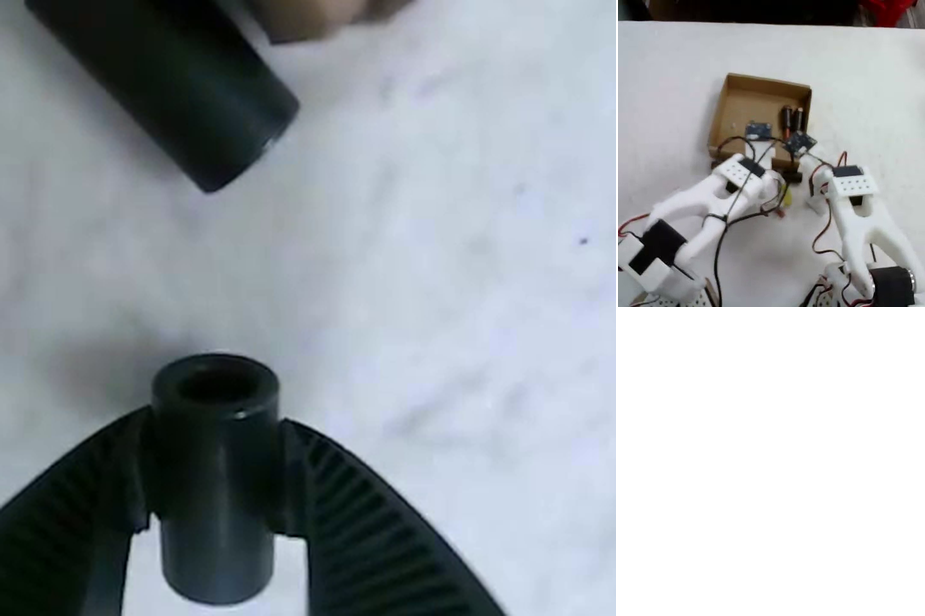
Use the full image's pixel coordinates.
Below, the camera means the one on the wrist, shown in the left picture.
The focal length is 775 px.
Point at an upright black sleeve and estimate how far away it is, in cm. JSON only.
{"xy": [216, 517], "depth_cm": 11.0}
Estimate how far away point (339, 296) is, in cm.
12.3
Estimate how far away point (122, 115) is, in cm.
11.1
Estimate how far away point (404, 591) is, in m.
0.089
